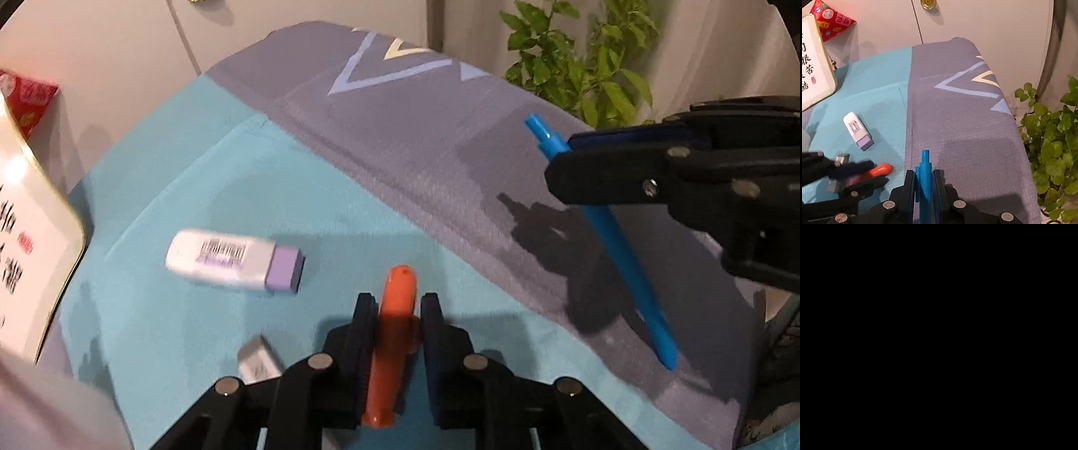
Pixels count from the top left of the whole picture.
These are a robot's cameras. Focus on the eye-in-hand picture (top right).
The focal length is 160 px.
Between the blue pen seen at [925, 219] and pixel [1038, 97], the distance is 35.6 inches.
Between pixel [875, 172] and the framed calligraphy board seen at [802, 64], the distance is 13.7 inches.
Between pixel [824, 104] and the medal seen at [928, 1], the distance is 17.7 inches.
Between pixel [849, 127] and pixel [866, 51], the distance is 19.7 inches.
Between pixel [1013, 207] and pixel [951, 23], the distance is 22.5 inches.
Between pixel [849, 127] and the blue pen seen at [925, 219], the one more in the foreground is the blue pen seen at [925, 219].
